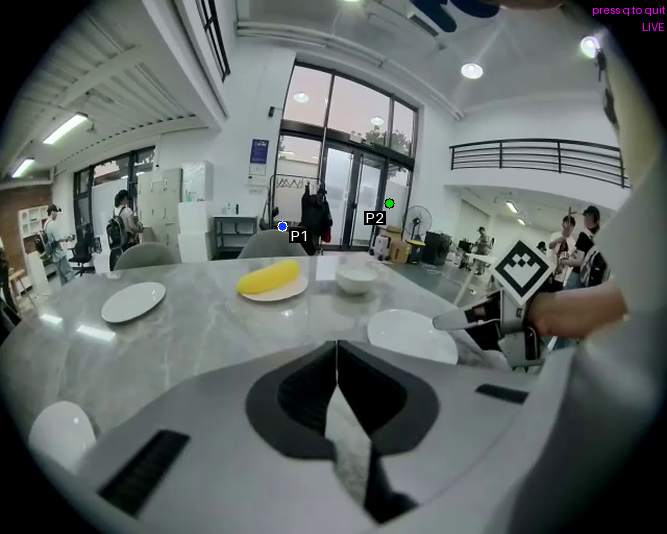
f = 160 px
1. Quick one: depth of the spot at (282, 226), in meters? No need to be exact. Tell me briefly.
Depth: 2.2 m.
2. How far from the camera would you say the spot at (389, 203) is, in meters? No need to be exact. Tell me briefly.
Depth: 4.0 m.
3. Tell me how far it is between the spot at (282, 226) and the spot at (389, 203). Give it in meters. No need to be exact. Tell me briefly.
approx 3.1 m
